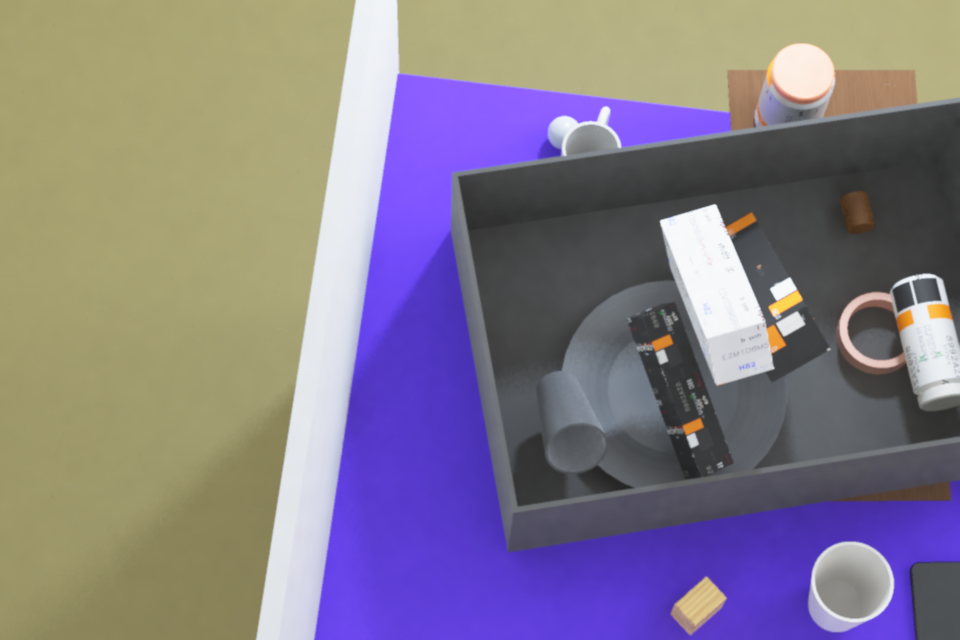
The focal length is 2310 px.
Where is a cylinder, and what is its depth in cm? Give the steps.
Location: (857, 212)
Endpoints: (852, 192), (862, 232)
Size in the image = √((862 - 852)² + (232 - 192)²) = 41 px
Real size ≈ 5.0 cm
Depth = focal length × real size / size in the image = 2310 × 5.0 / 41 = 281.7 cm
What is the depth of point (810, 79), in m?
2.68
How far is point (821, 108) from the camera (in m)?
2.71
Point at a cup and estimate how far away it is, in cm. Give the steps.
Location: (569, 425)
Endpoints: (541, 379), (587, 470)
Size in the image = √((587 - 541)² + (470 - 379)²) = 102 px
Real size ≈ 11.9 cm
Depth = focal length × real size / size in the image = 2310 × 11.9 / 102 = 269.5 cm
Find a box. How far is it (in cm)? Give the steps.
Location: (680, 390)
Endpoints: (650, 309), (710, 473)
Size in the image = √((710 - 650)² + (473 - 309)²) = 175 px
Real size ≈ 19.7 cm
Depth = focal length × real size / size in the image = 2310 × 19.7 / 175 = 260.0 cm
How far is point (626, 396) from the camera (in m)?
2.68
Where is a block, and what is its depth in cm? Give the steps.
Location: (698, 605)
Endpoints: (679, 622), (717, 588)
Size in the image = √((717 - 679)² + (622 - 588)²) = 51 px
Real size ≈ 5.7 cm
Depth = focal length × real size / size in the image = 2310 × 5.7 / 51 = 258.2 cm
